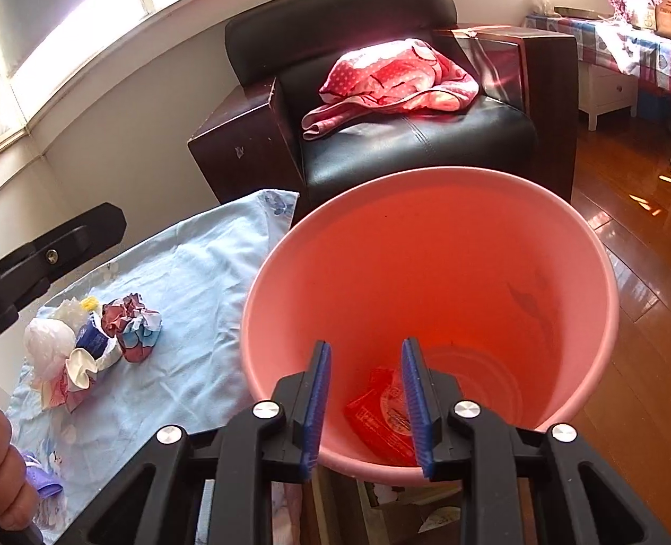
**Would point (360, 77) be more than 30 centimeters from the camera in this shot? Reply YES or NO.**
YES.

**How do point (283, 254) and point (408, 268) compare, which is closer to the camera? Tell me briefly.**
Looks like point (283, 254).

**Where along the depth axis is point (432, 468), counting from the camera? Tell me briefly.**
About 6.6 centimeters from the camera.

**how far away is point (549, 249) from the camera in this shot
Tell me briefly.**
19.7 centimeters or so.

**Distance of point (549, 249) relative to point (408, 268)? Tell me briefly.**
It's about 12.7 centimeters.

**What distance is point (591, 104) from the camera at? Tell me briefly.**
Depth: 96.6 centimeters.

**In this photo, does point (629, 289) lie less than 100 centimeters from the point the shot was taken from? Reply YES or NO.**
YES.

